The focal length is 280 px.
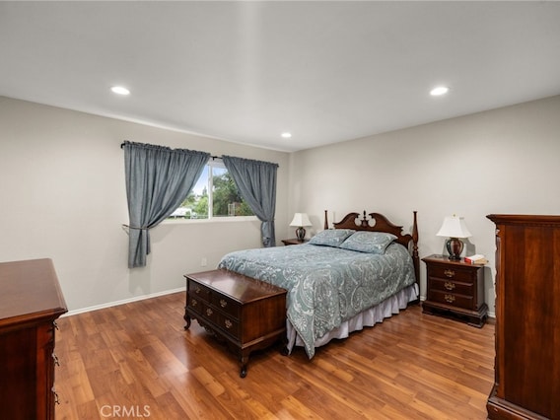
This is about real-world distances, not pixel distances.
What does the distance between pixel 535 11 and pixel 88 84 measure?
3.41 metres

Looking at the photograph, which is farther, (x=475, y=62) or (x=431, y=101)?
(x=431, y=101)

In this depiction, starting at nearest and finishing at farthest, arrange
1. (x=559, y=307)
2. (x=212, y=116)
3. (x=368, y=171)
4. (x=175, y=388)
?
(x=559, y=307), (x=175, y=388), (x=212, y=116), (x=368, y=171)

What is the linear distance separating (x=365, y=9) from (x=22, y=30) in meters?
2.17

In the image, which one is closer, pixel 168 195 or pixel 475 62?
pixel 475 62

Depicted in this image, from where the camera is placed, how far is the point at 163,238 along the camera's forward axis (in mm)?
4047

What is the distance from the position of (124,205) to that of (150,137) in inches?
39.2

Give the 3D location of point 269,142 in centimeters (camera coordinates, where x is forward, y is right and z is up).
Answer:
(476, -17, 116)

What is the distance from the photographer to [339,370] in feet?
7.08

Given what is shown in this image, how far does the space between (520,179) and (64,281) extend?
17.2 feet

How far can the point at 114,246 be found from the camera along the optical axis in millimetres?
3663

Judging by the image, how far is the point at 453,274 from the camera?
9.92 ft

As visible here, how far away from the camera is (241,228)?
493 cm

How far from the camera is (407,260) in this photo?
11.6ft

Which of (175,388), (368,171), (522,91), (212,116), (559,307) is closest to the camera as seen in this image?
(559,307)

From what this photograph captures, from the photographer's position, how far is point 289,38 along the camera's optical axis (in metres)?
1.85

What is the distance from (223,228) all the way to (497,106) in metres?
4.07

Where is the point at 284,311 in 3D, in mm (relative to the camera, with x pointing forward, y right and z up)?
(2444, 44, -894)

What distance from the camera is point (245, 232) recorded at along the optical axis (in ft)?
16.4

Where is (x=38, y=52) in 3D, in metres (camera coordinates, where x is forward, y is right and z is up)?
(2.11, -1.77, 1.16)

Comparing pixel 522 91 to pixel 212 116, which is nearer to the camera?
pixel 522 91

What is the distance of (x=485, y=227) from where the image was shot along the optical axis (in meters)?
3.10

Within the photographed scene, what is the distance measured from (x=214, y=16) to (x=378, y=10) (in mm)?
957
